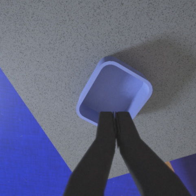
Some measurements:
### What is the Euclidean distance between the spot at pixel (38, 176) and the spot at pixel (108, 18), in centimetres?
Straight line: 45 cm.

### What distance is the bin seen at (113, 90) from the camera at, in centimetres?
The depth is 36 cm.

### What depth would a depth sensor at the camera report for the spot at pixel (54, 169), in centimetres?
Looks like 46 cm.

